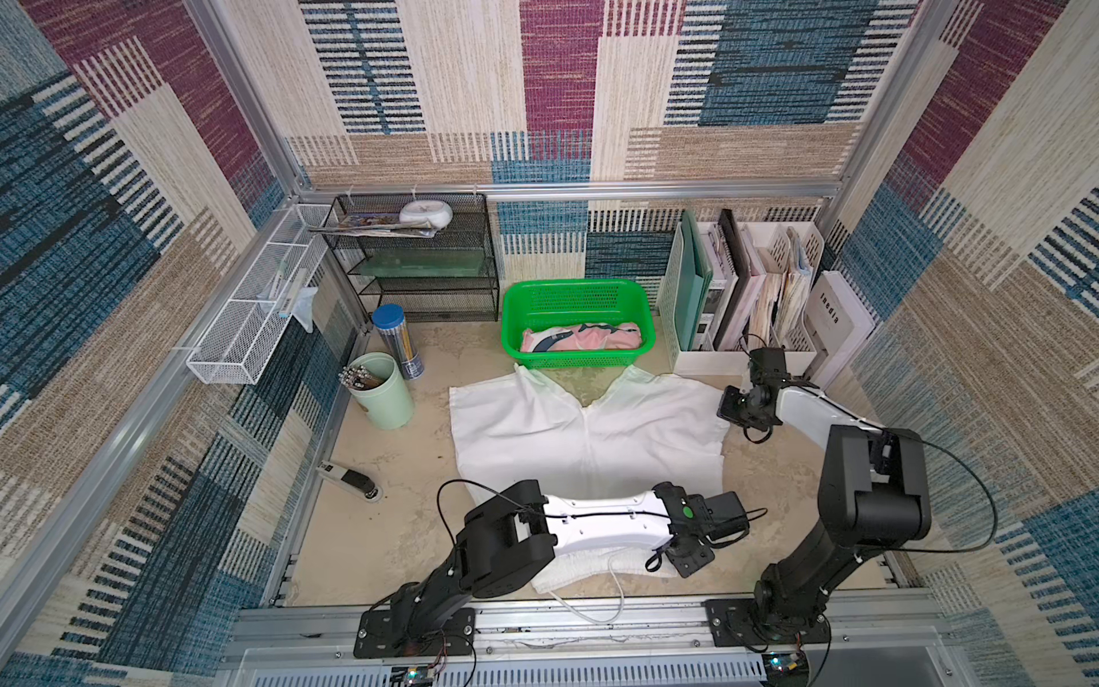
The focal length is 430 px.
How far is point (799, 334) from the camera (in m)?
1.09
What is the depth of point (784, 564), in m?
0.65
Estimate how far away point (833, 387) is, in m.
1.04
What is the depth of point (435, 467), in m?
0.95
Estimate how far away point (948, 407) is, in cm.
73.3
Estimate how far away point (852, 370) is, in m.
0.97
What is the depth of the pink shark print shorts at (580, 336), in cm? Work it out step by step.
Opposite edges: (521, 339), (640, 333)
True size: about 29.5 cm
Apparent size = sqrt((640 - 521)^2 + (339 - 333)^2) = 119 px
Depth = focal length * true size / apparent size = 430 * 29.5 / 119 = 106.6 cm
